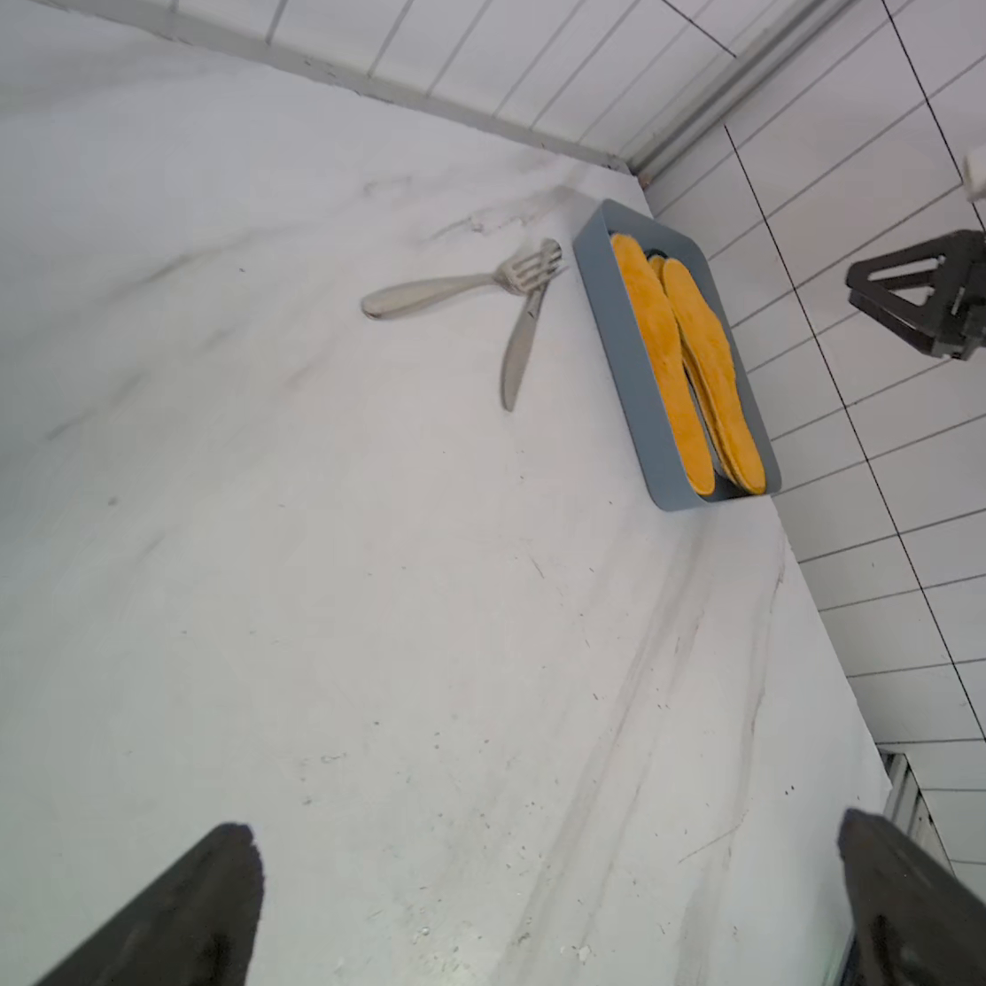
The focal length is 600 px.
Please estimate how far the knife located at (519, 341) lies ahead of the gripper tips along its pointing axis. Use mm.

385 mm.

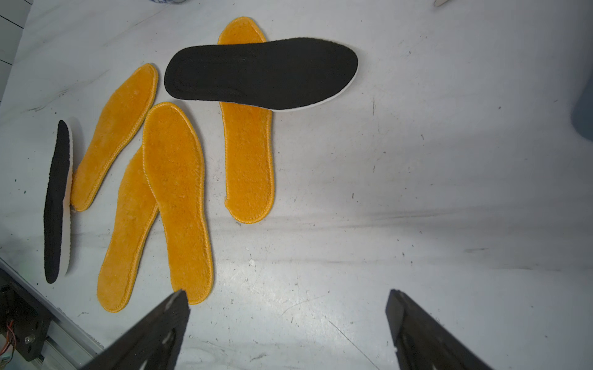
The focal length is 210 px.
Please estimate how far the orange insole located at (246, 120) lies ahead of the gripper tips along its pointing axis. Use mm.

190 mm.

